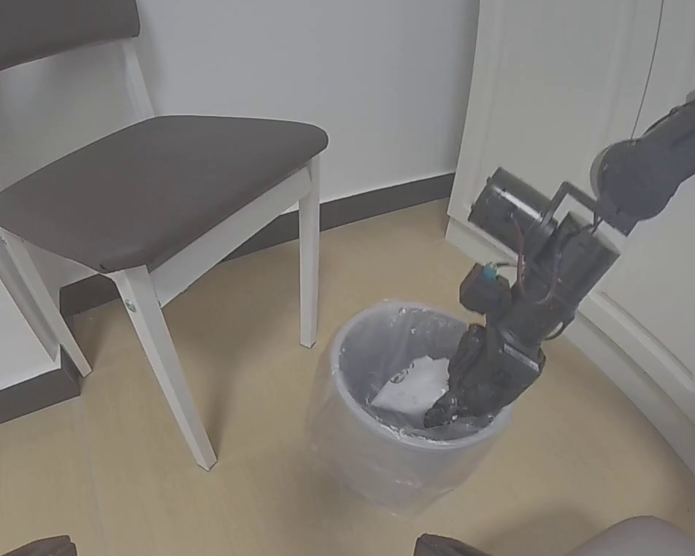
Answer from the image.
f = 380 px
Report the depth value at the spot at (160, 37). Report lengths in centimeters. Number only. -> 65.0
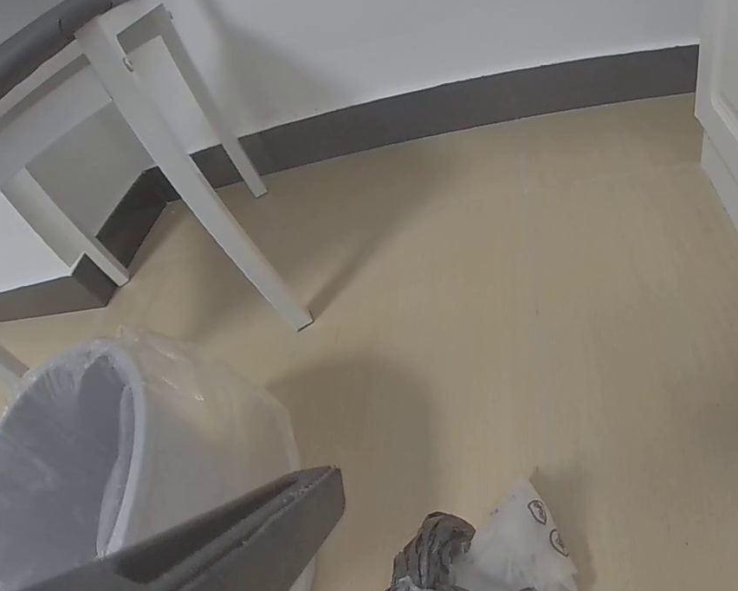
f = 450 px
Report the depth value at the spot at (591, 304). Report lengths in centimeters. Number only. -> 45.2
